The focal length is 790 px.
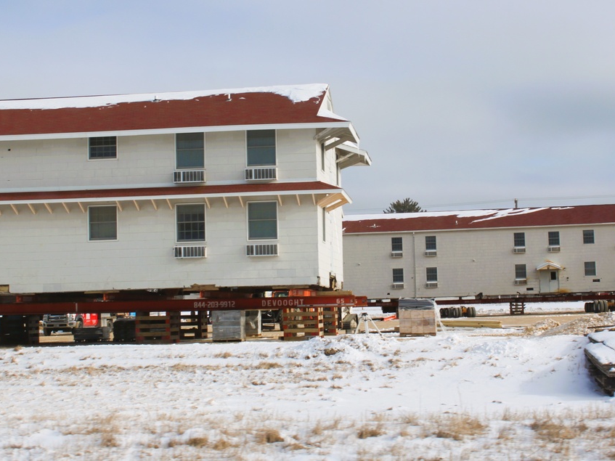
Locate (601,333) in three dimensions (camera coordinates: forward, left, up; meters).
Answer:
(16.27, -6.00, -2.10)

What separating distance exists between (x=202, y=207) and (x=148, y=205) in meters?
1.69

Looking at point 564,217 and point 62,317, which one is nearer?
point 62,317

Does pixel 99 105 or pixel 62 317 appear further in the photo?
pixel 62 317

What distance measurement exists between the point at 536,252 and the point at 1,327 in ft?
115

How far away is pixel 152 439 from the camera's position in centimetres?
1059

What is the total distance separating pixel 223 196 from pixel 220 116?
288 cm

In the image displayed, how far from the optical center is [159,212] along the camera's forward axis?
80.8 ft

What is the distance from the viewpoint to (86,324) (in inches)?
1785

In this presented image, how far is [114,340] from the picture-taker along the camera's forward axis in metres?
27.2

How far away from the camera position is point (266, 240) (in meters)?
24.2

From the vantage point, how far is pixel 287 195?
78.9 ft

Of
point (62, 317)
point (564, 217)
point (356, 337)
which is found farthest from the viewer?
point (564, 217)

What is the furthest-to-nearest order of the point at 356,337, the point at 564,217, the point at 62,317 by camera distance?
the point at 564,217
the point at 62,317
the point at 356,337

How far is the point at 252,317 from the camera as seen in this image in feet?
96.5

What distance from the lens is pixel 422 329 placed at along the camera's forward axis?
22.9m

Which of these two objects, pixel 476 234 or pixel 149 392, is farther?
pixel 476 234

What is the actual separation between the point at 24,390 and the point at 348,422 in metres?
8.16

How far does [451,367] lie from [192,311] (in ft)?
37.2

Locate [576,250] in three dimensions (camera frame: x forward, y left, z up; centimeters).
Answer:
(5145, -1735, -127)

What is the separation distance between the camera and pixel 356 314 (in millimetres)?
30672

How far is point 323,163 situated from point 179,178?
4.73 meters

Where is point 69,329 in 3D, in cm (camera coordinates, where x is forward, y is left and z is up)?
(4477, 1345, -558)
